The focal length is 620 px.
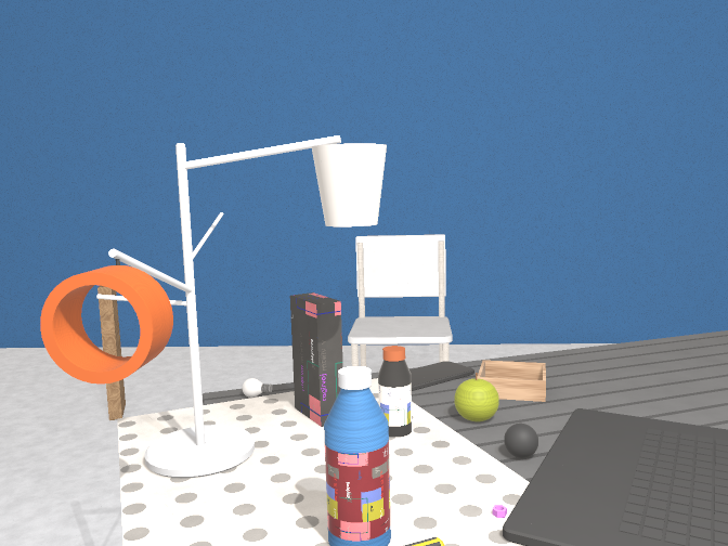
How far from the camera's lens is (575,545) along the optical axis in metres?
0.539

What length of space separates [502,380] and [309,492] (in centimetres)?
38.6

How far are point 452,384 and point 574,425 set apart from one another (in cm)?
25.6

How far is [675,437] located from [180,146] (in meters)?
0.690

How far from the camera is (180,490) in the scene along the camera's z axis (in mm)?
691

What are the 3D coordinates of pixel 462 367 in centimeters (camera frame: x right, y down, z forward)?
(17.2, 16.7, 108.5)

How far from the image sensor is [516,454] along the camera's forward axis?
2.393ft

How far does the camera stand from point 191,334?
755 mm

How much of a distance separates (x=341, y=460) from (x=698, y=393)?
66.4 cm

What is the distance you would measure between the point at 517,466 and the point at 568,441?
82 mm

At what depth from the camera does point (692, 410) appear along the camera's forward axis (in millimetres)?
876

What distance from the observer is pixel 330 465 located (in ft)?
1.821

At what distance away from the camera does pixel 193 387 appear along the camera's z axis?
765 mm

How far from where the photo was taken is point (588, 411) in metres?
0.852

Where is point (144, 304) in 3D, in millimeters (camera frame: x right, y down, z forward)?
(-185, 27, 528)

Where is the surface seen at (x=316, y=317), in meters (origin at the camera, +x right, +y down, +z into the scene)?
(-0.063, 0.061, 0.836)

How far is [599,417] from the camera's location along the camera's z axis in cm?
82.8

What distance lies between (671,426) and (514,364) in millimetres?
281
